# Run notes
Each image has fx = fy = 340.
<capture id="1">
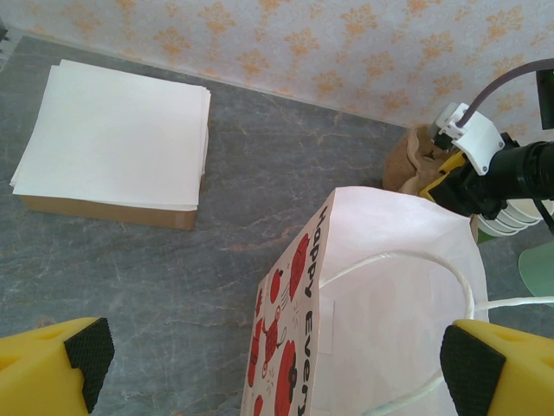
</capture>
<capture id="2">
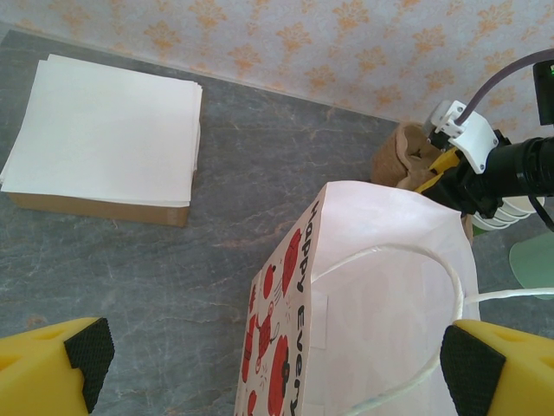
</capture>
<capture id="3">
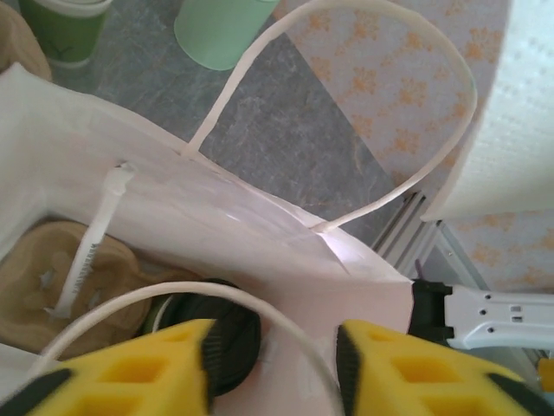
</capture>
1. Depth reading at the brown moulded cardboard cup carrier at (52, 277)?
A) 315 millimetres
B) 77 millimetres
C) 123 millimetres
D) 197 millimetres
A)
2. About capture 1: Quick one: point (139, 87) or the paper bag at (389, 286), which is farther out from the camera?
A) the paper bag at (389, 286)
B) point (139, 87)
B)
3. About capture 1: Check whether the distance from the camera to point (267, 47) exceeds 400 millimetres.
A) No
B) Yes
B)
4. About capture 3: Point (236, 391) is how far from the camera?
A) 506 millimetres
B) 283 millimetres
B)
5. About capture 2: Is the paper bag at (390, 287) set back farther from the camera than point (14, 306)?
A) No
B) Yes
A)
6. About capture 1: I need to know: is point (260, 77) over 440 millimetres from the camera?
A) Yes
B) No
A)
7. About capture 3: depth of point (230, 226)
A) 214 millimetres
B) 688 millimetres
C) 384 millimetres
A)
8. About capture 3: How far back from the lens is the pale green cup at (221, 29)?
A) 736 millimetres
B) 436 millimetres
B)
